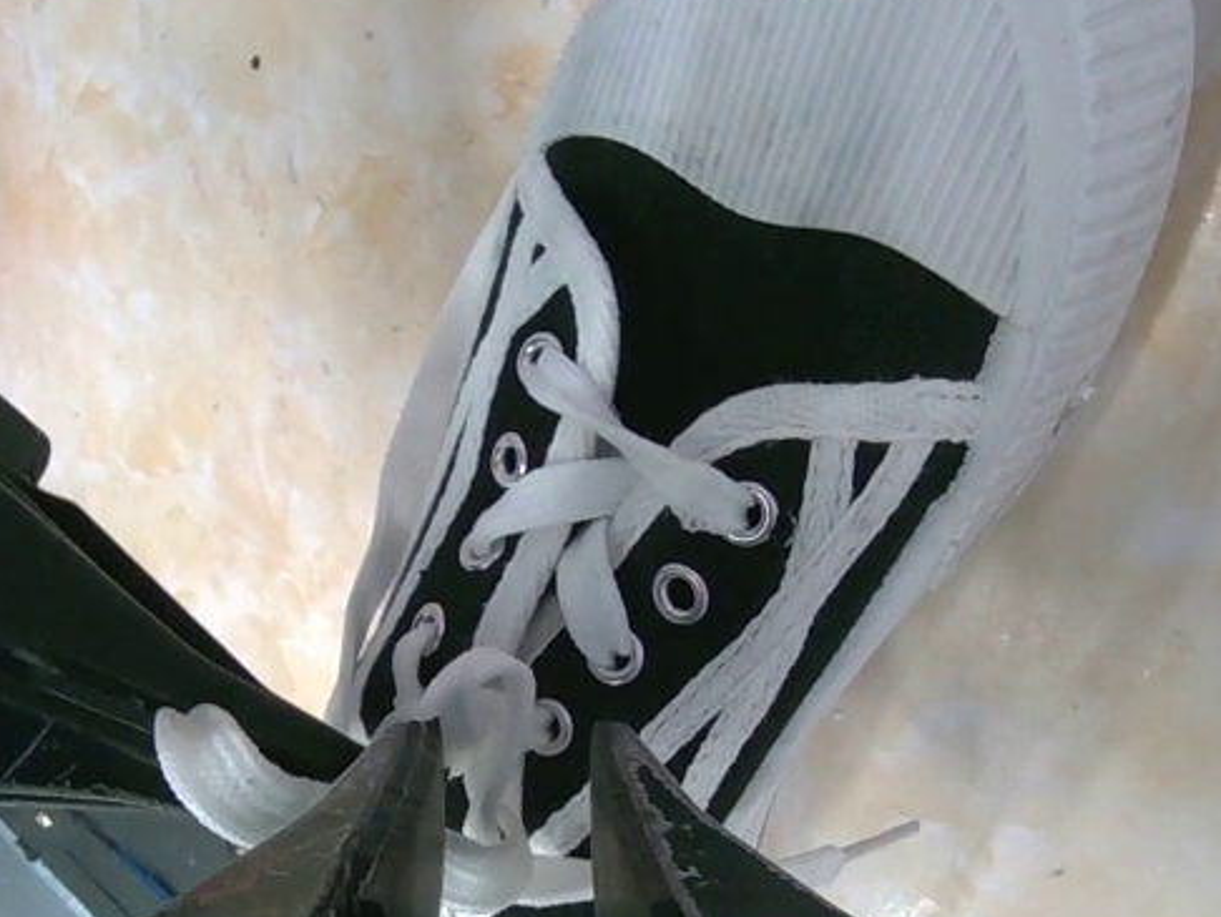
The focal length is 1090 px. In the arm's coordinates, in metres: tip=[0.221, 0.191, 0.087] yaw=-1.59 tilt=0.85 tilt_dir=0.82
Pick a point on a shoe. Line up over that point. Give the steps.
Shoe: pixel (792, 295)
Going straight down, the gripper lands at: (590, 699)
Offset right in the image ≈ 0.021 m
Offset up in the image ≈ 0.058 m
Image right, in the arm's axes = (cos(yaw), sin(yaw)) = (cos(-1.59), sin(-1.59)) = (-0.019, -1.000)
Image up, in the arm's axes = (-sin(yaw), cos(yaw)) = (1.000, -0.019)
Move = offset right × image right + offset up × image up = 0.021 × (-0.019, -1.000) + 0.058 × (1.000, -0.019) = (0.058, -0.022) m
Goal = tip + move = (0.221, 0.191) + (0.058, -0.022) = (0.279, 0.169) m
Length of the move = √(0.058² + (-0.022)²) = 0.062 m
Lined up to begin with (within 0.02 m)? 0.062 ≥ 0.02, so no
